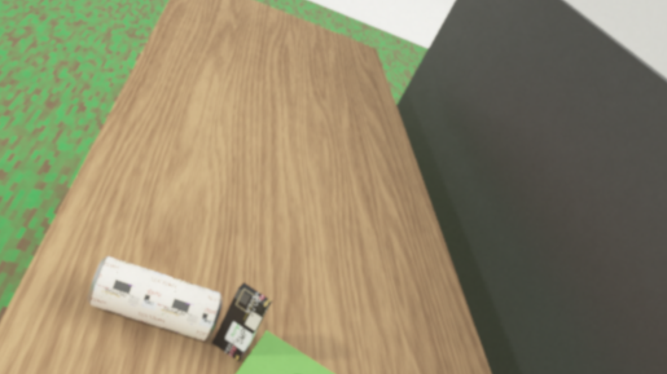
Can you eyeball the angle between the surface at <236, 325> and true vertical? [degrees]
0 deg.
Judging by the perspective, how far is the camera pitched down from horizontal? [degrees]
29 deg.
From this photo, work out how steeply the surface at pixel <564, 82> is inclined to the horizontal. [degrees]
90 deg.
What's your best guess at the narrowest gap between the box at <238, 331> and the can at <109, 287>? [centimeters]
0.5 cm.
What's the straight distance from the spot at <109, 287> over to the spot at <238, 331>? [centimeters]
14.1 cm.
